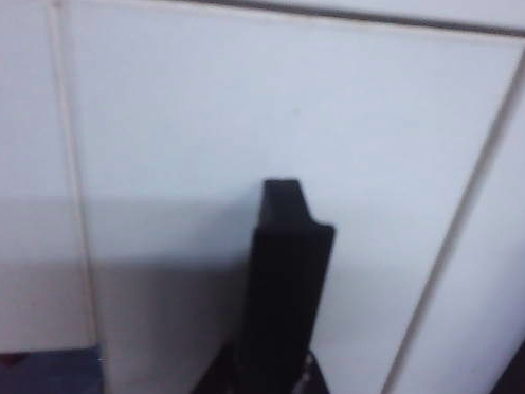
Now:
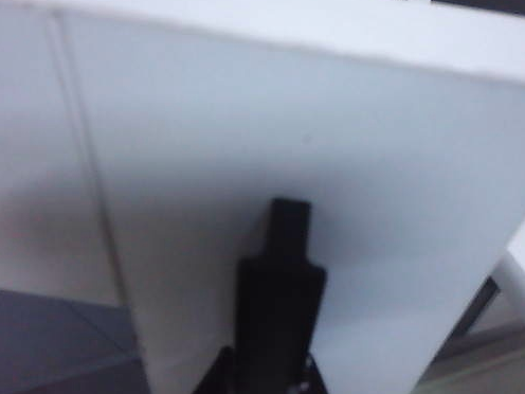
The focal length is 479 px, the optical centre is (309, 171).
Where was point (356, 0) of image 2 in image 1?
moved
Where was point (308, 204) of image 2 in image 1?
moved
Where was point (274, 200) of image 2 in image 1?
moved
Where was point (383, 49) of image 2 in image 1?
moved
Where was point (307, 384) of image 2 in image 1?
on the gripper
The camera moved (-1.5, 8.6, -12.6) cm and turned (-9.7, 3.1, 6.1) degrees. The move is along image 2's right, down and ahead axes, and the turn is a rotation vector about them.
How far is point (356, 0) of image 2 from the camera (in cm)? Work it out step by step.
In image 1: it moved, so can't triangulate
Estimated depth: about 7.9 cm
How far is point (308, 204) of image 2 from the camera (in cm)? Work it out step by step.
In image 1: it moved, so can't triangulate
Estimated depth: about 8.6 cm
